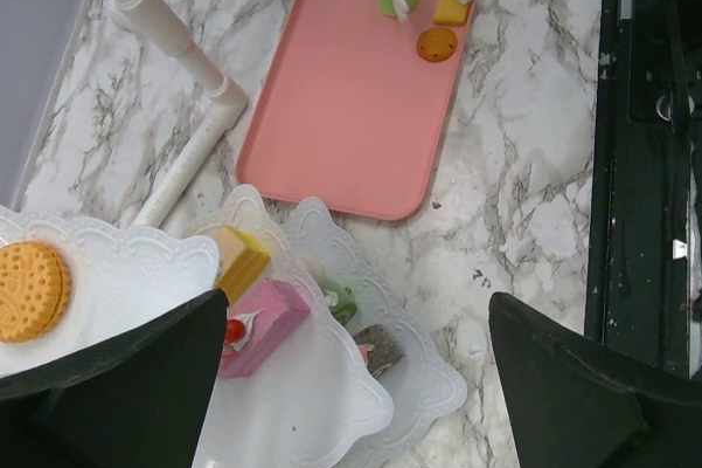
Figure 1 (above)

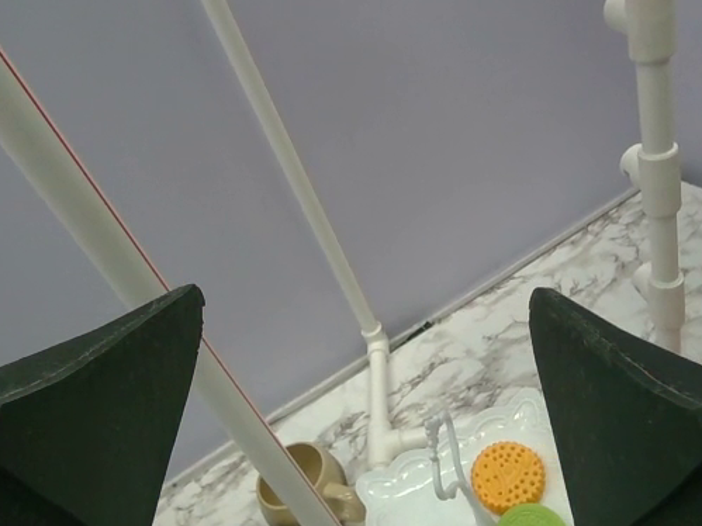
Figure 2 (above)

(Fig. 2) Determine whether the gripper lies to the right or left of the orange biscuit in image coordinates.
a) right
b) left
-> b)
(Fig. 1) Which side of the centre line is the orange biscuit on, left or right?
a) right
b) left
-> b)
